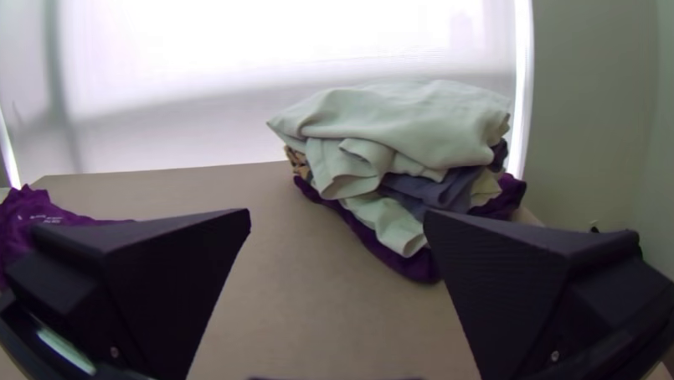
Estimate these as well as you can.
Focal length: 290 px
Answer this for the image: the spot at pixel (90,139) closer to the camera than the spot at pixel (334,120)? no
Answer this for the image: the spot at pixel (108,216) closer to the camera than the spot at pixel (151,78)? yes
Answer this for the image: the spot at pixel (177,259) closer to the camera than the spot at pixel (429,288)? yes
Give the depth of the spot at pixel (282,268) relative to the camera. 0.292 meters
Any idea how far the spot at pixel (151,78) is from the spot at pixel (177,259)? 0.690 meters
